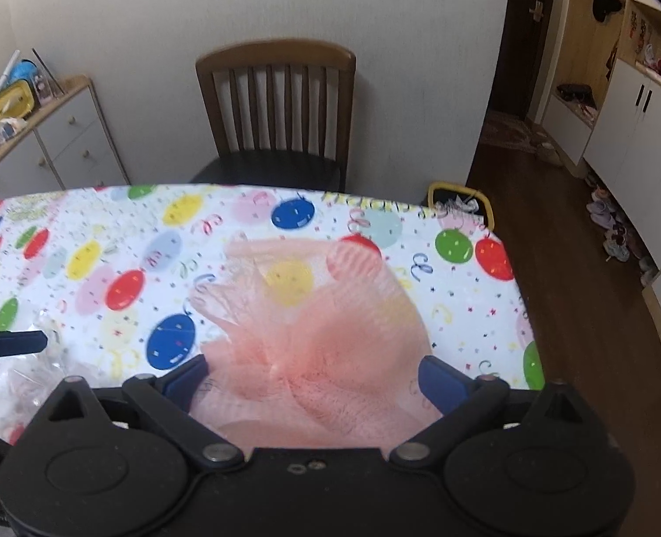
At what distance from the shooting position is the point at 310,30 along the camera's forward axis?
2.268 ft

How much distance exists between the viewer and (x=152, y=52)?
0.70 meters

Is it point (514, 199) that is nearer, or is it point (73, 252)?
point (73, 252)

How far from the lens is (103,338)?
0.20 meters

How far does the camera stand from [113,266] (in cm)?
24.6

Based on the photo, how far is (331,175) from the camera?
0.88 metres

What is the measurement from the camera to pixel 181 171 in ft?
3.46

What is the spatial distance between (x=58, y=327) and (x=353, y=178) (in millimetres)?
979

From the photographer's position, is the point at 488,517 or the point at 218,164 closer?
the point at 488,517

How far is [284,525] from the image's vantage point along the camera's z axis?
0.04 metres

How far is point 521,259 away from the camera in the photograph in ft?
4.04

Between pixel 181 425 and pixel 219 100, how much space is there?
3.192 ft

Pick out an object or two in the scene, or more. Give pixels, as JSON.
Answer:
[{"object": "pouf", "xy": [317, 333]}, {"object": "bag", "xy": [35, 377]}]

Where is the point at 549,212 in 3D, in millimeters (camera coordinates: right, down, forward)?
(1170, -311, 1446)

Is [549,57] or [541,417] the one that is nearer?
[541,417]

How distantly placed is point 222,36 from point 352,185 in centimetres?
64.3

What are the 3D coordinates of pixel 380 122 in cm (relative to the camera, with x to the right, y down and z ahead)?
(15.1, -43.5, 89.9)

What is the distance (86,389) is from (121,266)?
21.1 centimetres
